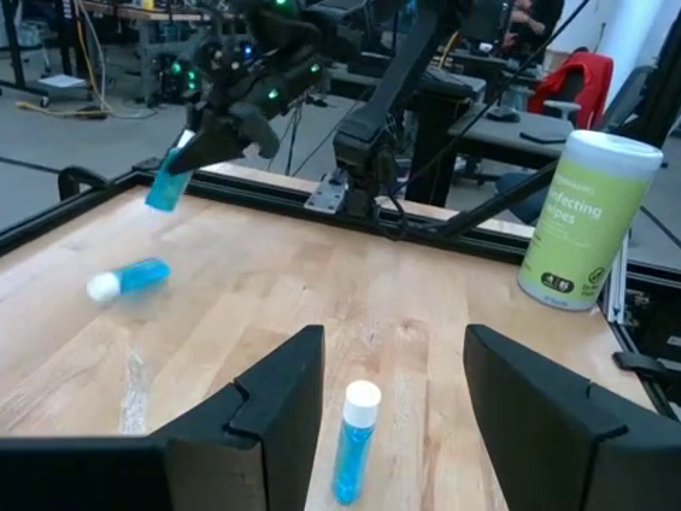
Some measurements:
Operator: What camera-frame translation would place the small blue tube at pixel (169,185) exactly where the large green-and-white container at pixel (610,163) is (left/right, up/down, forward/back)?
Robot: Right by 48.6 centimeters; up by 3.2 centimeters; forward by 4.3 centimeters.
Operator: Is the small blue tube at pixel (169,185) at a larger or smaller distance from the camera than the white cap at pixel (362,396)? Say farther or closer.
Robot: Farther.
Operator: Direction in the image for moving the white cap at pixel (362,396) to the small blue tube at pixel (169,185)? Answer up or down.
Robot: Up.
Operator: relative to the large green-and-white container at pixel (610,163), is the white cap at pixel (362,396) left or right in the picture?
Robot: Left.
